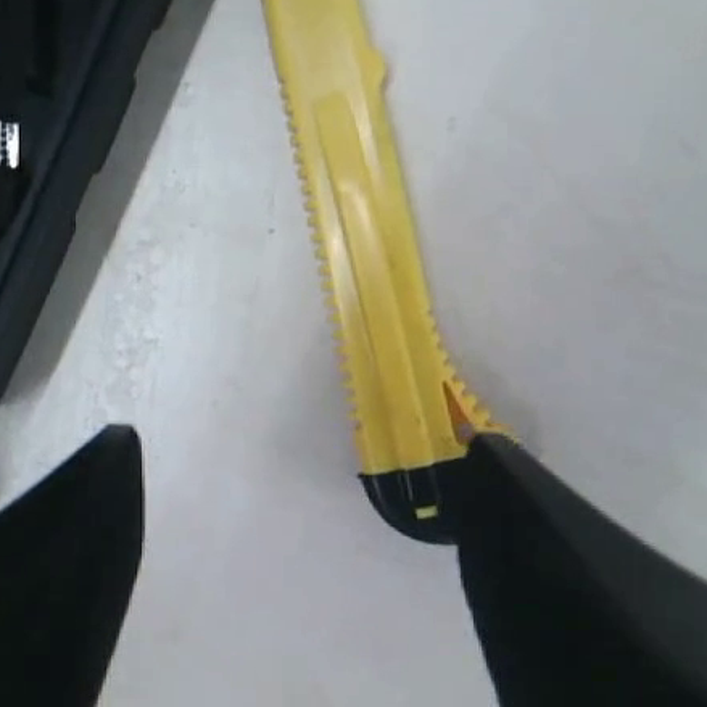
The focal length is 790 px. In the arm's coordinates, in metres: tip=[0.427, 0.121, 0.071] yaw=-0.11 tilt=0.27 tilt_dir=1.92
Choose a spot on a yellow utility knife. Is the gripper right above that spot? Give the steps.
Yellow utility knife: pixel (416, 413)
Going straight down, the gripper lands at: (319, 386)
Gap right in the image ≈ 0.022 m
Gap up in the image ≈ -0.003 m
Image right, in the arm's axes = (cos(yaw), sin(yaw)) = (cos(-0.11), sin(-0.11)) = (0.994, -0.110)
Image up, in the arm's axes = (-sin(yaw), cos(yaw)) = (0.110, 0.994)
Move = gap right · image right + gap up · image up = 0.022 · (0.994, -0.110) + (-0.003) · (0.110, 0.994) = (0.022, -0.005) m
New position = tip + move = (0.427, 0.121) + (0.022, -0.005) = (0.449, 0.116) m
Distance to move = √(0.022² + (-0.005)²) = 0.023 m
Lined up (within 0.02 m)? 0.023 ≥ 0.02, so no
